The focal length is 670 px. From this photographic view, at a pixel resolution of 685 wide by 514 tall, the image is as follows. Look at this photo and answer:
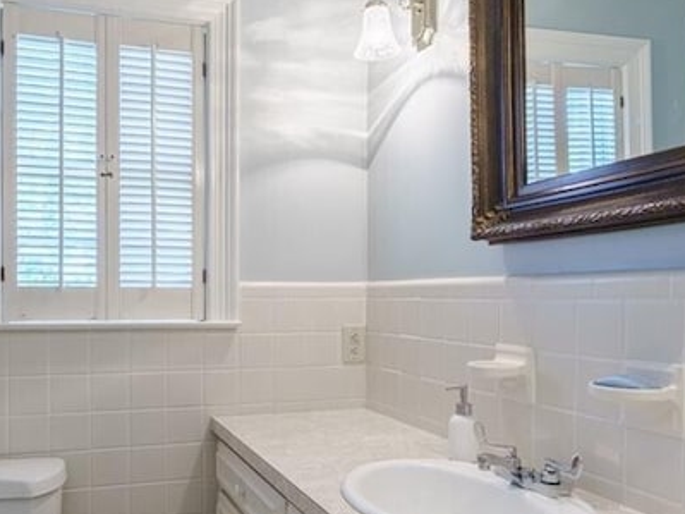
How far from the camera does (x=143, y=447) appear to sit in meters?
1.98

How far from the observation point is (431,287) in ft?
6.24

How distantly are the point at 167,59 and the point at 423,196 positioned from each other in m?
0.90

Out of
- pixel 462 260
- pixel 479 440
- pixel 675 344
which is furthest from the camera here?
pixel 462 260

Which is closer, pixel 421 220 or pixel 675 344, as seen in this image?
pixel 675 344

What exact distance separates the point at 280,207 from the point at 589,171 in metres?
1.06

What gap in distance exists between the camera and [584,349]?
1370 mm

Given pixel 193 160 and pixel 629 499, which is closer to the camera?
pixel 629 499

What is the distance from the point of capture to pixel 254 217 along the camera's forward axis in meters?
2.14

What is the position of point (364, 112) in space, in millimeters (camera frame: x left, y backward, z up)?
(-72, -2306, 490)

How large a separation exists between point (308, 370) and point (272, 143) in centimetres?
75

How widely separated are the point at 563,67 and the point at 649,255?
47cm

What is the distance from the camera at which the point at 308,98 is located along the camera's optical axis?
223 centimetres

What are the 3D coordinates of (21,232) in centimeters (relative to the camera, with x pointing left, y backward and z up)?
(93, -187, 7)

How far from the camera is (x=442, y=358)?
1839 millimetres

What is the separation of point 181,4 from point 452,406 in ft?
4.72

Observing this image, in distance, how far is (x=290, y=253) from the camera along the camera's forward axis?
220 cm

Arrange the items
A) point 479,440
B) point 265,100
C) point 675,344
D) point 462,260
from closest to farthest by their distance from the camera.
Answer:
1. point 675,344
2. point 479,440
3. point 462,260
4. point 265,100

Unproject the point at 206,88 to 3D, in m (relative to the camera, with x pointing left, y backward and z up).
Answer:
(0.43, -2.10, 0.53)

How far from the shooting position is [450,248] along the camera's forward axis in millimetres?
1833

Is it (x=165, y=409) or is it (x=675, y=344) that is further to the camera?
(x=165, y=409)

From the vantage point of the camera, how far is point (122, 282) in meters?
1.98

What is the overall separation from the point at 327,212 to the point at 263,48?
567 mm
